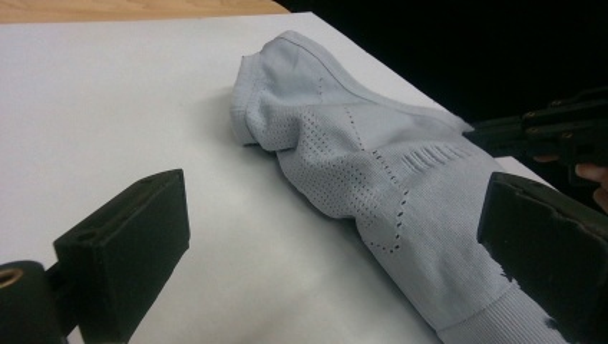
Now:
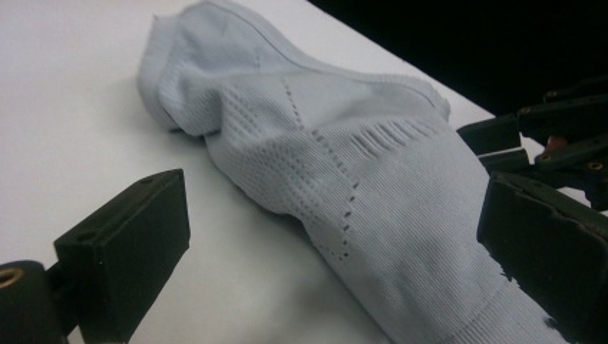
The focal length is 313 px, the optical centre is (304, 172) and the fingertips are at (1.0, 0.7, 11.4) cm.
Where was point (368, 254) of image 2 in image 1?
[416, 245]
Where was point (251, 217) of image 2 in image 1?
[309, 220]
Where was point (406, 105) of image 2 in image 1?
[443, 134]
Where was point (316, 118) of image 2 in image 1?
[372, 142]
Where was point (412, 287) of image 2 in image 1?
[451, 271]
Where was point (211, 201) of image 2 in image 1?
[277, 205]
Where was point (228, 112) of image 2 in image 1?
[306, 135]
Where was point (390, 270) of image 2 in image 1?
[434, 257]
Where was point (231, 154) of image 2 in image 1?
[305, 167]
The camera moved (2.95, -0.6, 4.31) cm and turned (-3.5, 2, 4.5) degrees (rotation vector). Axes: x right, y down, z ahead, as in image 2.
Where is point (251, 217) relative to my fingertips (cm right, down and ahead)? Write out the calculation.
Match in image 1: (309, 220)
Lens distortion: small
Corrected for the turn = (309, 220) rotated by (3.5, -2, -4.5) degrees = (301, 200)
Shift in x = 301 − 251 = 50 px
Pixels from centre = 301 − 304 = -3 px
Depth = (focal length × move right − pixels from centre × move ahead) / shift = (313 × 2.95 − (-3) × 4.31) / 50 = (923.35 − (-12.93)) / 50 = 936.28 / 50 = 18.7 cm
Right of the camera = (x − centre x) × depth / focal length = (251 − 304) × 18.7 / 313 = -3.2 cm
Down from the camera = (y − centre y) × depth / focal length = (217 − 172) × 18.7 / 313 = 2.7 cm
From the fingertips = (right, down, depth) − fingertips = (-3.2, 2.7, 18.7) − (1.0, 0.7, 11.4) = (-4.2, 2.0, 7.3) cm
Between the fingers? no
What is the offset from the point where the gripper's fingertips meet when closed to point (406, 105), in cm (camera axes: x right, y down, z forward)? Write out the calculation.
Match in image 1: (443, 134)
Lens distortion: small
Corrected for the turn = (443, 134) rotated by (3.5, -2, -4.5) degrees = (427, 105)
Shift in x = 427 − 406 = 21 px
Pixels from centre = 427 − 304 = 123 px
Depth = (focal length × move right − pixels from centre × move ahead) / shift = (313 × 2.95 − 123 × 4.31) / 21 = (923.35 − 530.13) / 21 = 393.22 / 21 = 18.7 cm
Right of the camera = (x − centre x) × depth / focal length = (406 − 304) × 18.7 / 313 = 6.1 cm
Down from the camera = (y − centre y) × depth / focal length = (105 − 172) × 18.7 / 313 = -4.0 cm
From the fingertips = (right, down, depth) − fingertips = (6.1, -4.0, 18.7) − (1.0, 0.7, 11.4) = (5.1, -4.7, 7.3) cm
Between the fingers? no
